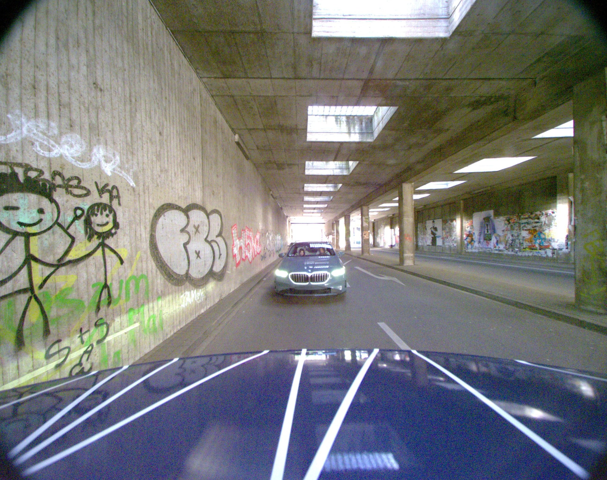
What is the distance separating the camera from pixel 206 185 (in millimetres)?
4750

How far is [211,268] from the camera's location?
194 inches

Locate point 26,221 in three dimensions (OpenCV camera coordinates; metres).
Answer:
(-2.16, -0.16, 1.65)

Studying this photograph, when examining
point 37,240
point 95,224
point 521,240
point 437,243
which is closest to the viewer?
point 37,240

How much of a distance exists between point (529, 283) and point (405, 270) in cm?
393

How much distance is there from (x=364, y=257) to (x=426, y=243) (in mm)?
10580

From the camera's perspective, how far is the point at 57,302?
185cm

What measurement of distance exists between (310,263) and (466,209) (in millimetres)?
17441

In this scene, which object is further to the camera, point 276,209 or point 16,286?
point 276,209

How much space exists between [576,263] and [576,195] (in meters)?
1.22

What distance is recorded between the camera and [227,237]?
607cm

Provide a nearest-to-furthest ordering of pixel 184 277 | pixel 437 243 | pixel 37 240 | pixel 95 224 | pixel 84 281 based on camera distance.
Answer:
pixel 37 240, pixel 84 281, pixel 95 224, pixel 184 277, pixel 437 243

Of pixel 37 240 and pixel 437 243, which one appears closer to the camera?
pixel 37 240

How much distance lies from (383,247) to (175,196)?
34.3 meters

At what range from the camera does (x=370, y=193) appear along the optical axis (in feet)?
49.8

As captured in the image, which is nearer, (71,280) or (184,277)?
(71,280)

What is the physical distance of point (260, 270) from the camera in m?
10.7

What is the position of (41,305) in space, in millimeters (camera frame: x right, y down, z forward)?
(-2142, 515, 1735)

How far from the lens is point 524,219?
12772mm

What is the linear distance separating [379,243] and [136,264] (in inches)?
1501

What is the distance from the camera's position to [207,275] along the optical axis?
15.4 ft

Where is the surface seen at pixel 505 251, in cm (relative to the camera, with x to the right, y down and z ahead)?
(1326, 60, 1408)

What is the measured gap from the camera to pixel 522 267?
11.2 meters
